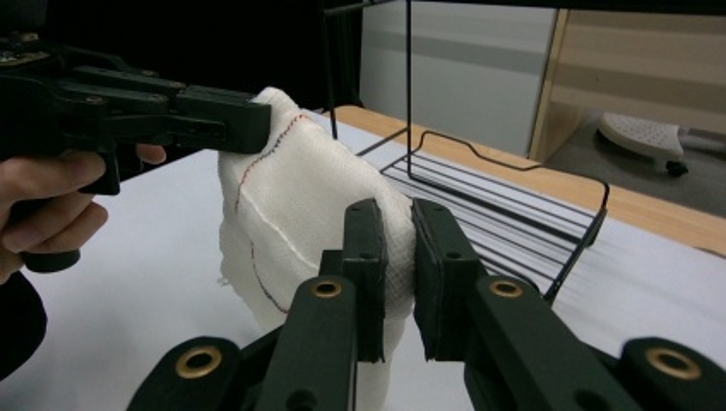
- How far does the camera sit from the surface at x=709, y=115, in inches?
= 42.1
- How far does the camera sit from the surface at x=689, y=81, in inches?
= 42.0
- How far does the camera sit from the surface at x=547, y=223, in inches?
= 14.0
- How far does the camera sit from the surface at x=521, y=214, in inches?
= 14.5
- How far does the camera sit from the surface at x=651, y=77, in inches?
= 44.2
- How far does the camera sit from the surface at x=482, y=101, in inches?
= 59.4
